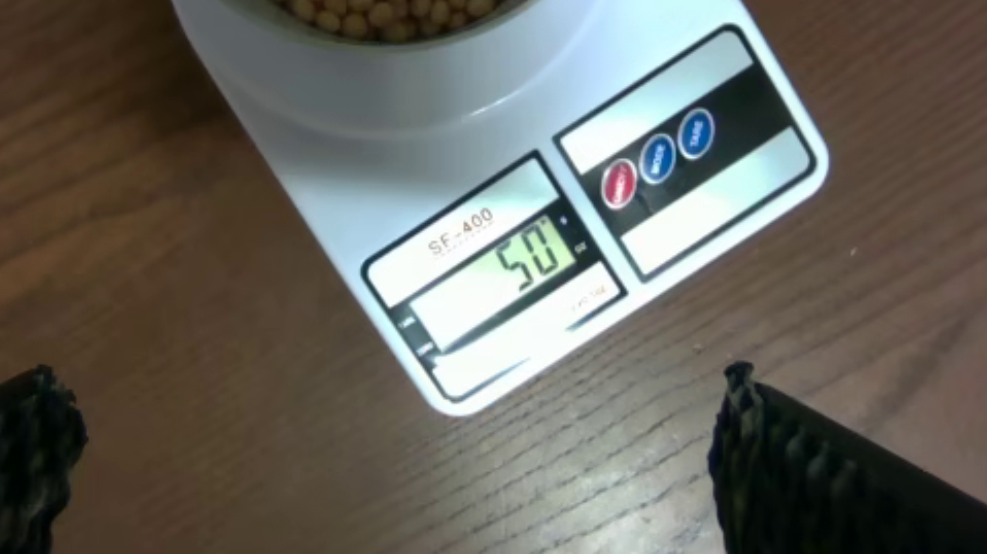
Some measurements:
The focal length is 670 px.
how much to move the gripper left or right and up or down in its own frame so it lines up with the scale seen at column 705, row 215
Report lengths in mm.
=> right: 98, then down: 30
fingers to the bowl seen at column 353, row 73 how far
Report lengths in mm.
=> 105
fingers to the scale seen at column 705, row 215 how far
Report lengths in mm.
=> 154
